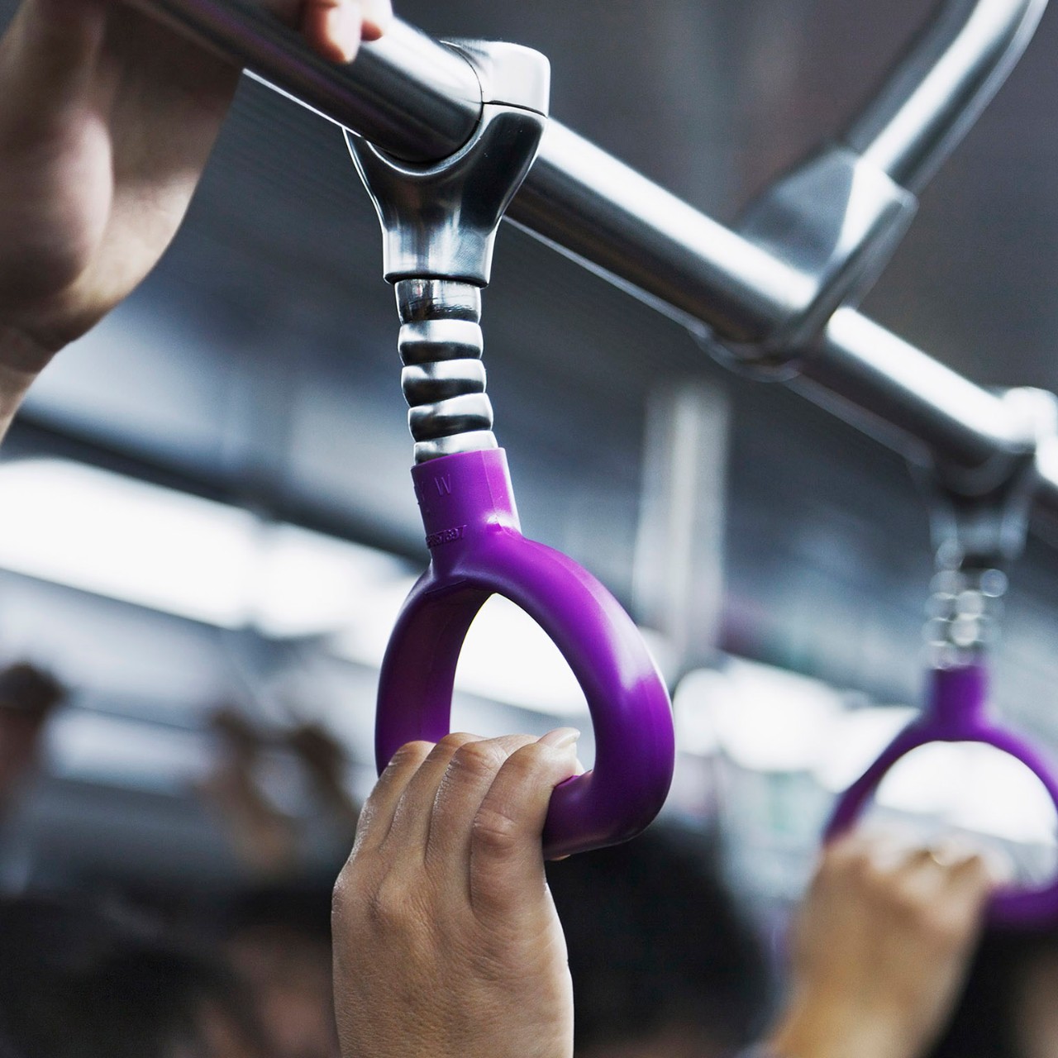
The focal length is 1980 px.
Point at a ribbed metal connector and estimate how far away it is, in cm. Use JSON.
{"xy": [445, 366], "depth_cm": 77.0}
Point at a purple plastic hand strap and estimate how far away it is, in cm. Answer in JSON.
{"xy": [562, 614], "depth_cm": 73.0}
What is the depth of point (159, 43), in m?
0.839
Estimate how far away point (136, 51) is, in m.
0.834
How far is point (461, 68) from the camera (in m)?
0.742
